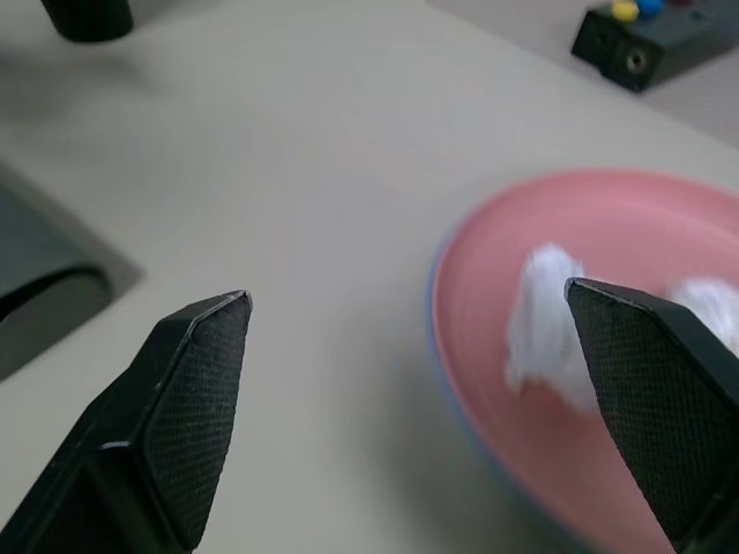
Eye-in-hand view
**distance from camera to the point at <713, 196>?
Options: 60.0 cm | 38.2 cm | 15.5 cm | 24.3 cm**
24.3 cm

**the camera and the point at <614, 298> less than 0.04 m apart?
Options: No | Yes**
No

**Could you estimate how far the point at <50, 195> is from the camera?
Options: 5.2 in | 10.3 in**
10.3 in

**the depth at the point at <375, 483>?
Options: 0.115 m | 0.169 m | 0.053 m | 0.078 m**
0.169 m

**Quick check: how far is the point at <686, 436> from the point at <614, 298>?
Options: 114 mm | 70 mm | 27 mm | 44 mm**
27 mm

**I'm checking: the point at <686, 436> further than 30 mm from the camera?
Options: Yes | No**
Yes

